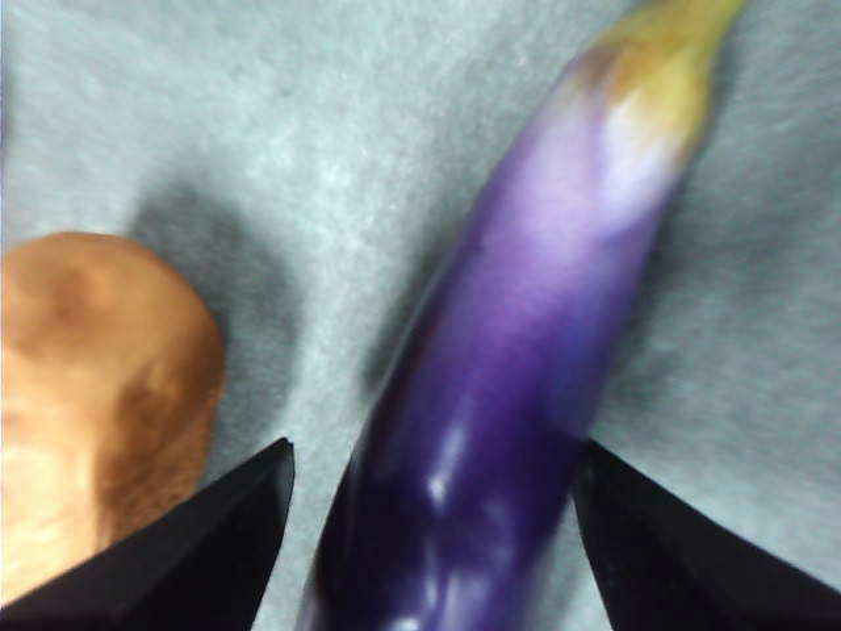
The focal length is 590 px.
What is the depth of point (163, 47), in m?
0.133
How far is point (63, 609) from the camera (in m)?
0.066
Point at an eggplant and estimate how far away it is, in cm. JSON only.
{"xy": [513, 381], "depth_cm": 9.0}
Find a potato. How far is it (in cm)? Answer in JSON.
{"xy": [99, 396], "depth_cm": 10.5}
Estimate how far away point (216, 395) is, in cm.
13.4
